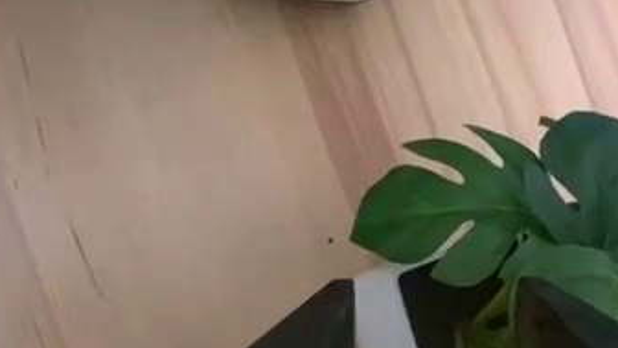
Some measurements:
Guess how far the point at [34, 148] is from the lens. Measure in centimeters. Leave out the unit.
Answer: 20.9
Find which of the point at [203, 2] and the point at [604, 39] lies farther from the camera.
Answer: point at [604, 39]
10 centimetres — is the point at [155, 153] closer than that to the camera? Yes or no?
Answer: No
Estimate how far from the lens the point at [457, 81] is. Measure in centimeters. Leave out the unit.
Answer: 26.6
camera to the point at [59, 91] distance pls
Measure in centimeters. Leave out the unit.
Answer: 21.5
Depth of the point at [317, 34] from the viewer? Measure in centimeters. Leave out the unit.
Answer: 24.9
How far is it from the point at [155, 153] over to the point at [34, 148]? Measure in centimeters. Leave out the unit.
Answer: 3.8
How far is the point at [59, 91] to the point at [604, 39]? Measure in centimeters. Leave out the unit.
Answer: 25.7
